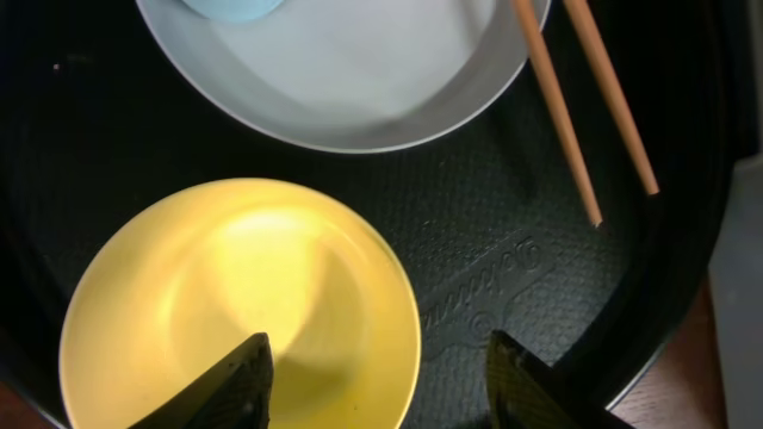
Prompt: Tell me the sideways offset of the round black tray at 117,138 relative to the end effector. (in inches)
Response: 4.7 inches to the left

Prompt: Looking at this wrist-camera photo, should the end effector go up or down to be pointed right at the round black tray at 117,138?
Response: up

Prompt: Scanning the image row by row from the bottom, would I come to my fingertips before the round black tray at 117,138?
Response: yes

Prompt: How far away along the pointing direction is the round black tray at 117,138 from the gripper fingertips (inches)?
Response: 3.9 inches

